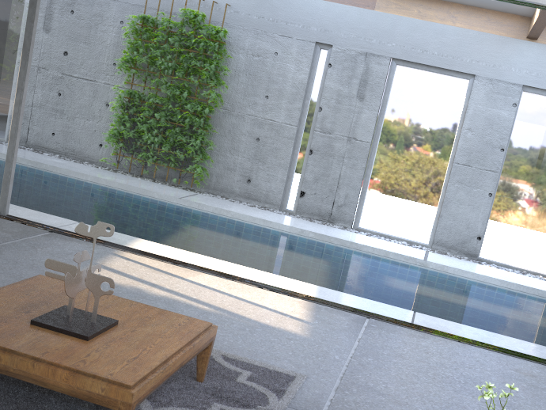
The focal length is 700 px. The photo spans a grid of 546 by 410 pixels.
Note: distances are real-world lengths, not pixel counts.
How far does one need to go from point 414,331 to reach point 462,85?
16.2 feet

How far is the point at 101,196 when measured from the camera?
29.5 ft

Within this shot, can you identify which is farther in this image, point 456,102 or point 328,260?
point 456,102

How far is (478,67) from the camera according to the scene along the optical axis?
9443 millimetres

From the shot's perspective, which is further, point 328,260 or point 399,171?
point 399,171

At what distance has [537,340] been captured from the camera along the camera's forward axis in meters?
6.44

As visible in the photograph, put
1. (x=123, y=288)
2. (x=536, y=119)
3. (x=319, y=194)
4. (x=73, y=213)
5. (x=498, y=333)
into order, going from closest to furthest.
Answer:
(x=123, y=288), (x=498, y=333), (x=73, y=213), (x=536, y=119), (x=319, y=194)

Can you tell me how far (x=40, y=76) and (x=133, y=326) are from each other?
845 centimetres

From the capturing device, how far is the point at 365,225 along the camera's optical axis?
10.1 metres

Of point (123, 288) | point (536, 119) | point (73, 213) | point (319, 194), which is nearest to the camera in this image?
point (123, 288)

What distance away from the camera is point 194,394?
146 inches

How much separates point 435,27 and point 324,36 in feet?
5.09

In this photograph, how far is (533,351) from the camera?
5834mm

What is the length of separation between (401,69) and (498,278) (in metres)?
3.19

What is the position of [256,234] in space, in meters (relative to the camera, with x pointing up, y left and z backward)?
(-0.37, 0.20, -8.65)

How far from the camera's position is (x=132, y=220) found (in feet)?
26.2

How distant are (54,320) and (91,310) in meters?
0.31

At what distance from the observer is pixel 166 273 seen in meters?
5.92

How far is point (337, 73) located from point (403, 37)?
3.41 ft

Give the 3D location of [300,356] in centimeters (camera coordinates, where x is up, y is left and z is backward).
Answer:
(-100, -18, -462)

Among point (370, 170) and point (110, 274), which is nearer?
point (110, 274)

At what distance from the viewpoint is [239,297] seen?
18.6 ft

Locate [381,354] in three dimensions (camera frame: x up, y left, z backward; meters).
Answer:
(-1.07, -0.78, -4.99)
